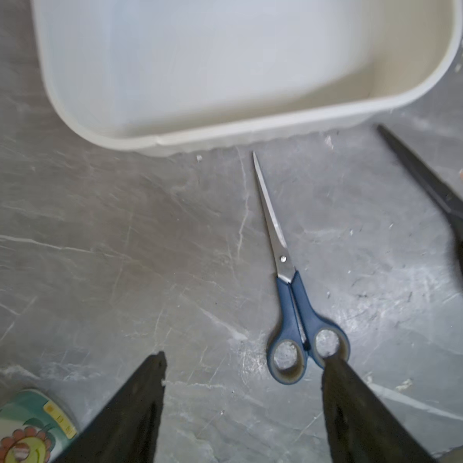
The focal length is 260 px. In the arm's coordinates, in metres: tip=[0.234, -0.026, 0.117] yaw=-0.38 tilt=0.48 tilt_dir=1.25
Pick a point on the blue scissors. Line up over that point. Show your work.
Blue scissors: at (289, 280)
Going straight down, the gripper lands at: (244, 291)
Gap right in the picture ≈ 0.036 m
Gap up in the picture ≈ 0.009 m
Picture right, in the arm's axes = (cos(yaw), sin(yaw)) = (cos(-0.38), sin(-0.38)) = (0.929, -0.371)
Picture up, in the arm's axes = (-sin(yaw), cos(yaw)) = (0.371, 0.929)
Move = gap right * picture right + gap up * picture up = 0.036 * (0.929, -0.371) + 0.009 * (0.371, 0.929) = (0.037, -0.005) m
New position = tip + move = (0.234, -0.026) + (0.037, -0.005) = (0.271, -0.031) m
Length of the move = sqrt(0.037^2 + (-0.005)^2) = 0.037 m
Lined up before moving (within 0.02 m)? 0.037 >= 0.02, so no
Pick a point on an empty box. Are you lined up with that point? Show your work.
Empty box: at (429, 80)
Going straight down, the gripper lands at: (244, 291)
Gap right in the picture ≈ 0.107 m
Gap up in the picture ≈ 0.128 m
Picture right, in the arm's axes = (cos(yaw), sin(yaw)) = (cos(-0.38), sin(-0.38)) = (0.929, -0.371)
Picture up, in the arm's axes = (-sin(yaw), cos(yaw)) = (0.371, 0.929)
Move = gap right * picture right + gap up * picture up = 0.107 * (0.929, -0.371) + 0.128 * (0.371, 0.929) = (0.147, 0.079) m
New position = tip + move = (0.234, -0.026) + (0.147, 0.079) = (0.381, 0.053) m
Length of the move = sqrt(0.147^2 + 0.079^2) = 0.167 m
Lined up (within 0.02 m)? 0.167 >= 0.02, so no
